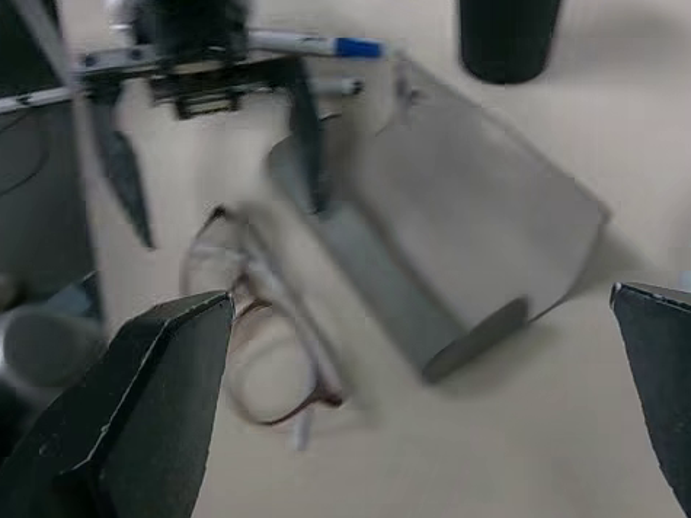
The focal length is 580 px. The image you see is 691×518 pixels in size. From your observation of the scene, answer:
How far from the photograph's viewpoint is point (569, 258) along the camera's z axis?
25.6cm

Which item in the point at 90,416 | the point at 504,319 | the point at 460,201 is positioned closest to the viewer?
the point at 90,416

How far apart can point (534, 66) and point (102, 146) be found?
24.5cm

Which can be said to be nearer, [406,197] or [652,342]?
[652,342]

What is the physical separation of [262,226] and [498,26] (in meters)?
0.171

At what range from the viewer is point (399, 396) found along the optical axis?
0.242 meters

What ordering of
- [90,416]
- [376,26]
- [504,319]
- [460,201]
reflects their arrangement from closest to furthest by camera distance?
[90,416], [504,319], [460,201], [376,26]

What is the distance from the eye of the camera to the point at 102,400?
0.212ft

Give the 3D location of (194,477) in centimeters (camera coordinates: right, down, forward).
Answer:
(-2.1, 3.1, 8.1)

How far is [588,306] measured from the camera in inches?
9.99

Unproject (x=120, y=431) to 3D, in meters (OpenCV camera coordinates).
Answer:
(-0.024, 0.018, 0.061)

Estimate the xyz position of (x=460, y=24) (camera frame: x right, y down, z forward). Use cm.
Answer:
(6.8, -13.9, 33.6)

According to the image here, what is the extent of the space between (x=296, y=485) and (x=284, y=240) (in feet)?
0.397

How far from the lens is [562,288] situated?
0.843 ft

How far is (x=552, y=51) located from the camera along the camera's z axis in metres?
0.347

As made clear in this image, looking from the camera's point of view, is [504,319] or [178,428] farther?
[504,319]

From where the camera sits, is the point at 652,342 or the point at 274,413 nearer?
the point at 652,342

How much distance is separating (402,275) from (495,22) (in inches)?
6.31

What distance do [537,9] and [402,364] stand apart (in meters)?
0.206

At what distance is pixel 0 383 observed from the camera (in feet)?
1.233

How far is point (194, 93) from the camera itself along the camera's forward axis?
282 millimetres

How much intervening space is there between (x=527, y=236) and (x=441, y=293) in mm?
51

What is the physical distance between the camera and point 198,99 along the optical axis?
0.937ft
